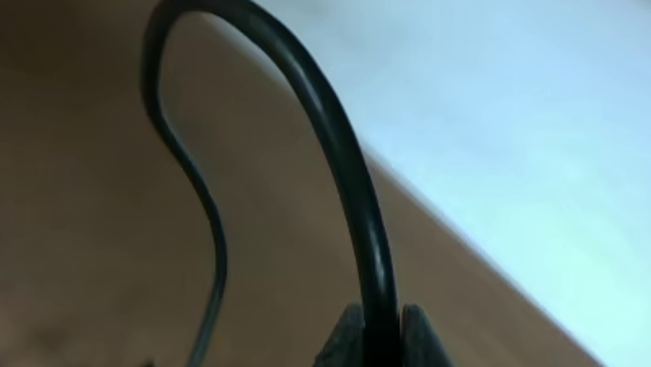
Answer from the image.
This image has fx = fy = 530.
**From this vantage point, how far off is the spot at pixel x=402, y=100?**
around 63.8 centimetres

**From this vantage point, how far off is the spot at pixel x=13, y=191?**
around 53.2 centimetres

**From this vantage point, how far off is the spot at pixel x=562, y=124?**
around 52.1 centimetres

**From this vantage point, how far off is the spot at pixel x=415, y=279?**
around 61.3 centimetres

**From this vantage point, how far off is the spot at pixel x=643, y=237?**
around 51.6 centimetres

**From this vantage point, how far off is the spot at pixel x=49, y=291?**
around 48.5 centimetres

